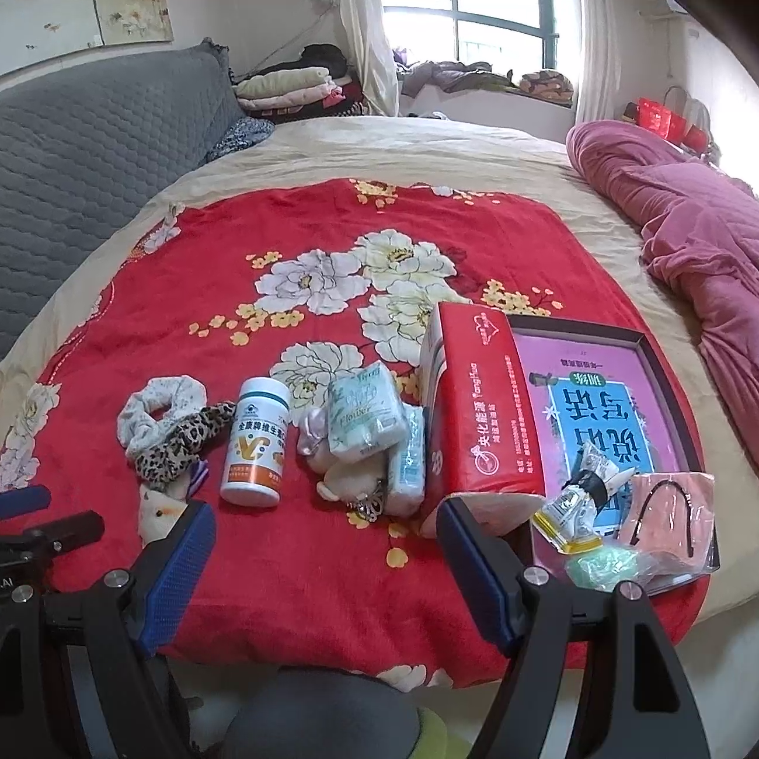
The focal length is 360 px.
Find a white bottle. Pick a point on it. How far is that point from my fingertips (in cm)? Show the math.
Where the fingertips would meet: pixel (331, 506), depth ≈ 12.9 cm
White bottle: pixel (256, 449), depth ≈ 28.0 cm
Forward = object depth − fingertip depth = 28.0 − 12.9 = 15.1 cm
Right of the fingertips ≈ -5.8 cm
Down from the fingertips ≈ -0.4 cm
Total distance = √(forward² + right² + down²) = √(15.1² + (-5.8)² + (-0.4)²) = 16.2 cm
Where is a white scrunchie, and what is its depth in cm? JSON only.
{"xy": [157, 408], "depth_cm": 34.8}
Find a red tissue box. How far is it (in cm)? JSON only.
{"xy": [483, 414], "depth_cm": 22.5}
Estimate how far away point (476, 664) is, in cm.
20.1
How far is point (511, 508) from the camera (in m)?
0.207
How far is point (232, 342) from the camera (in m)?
0.410
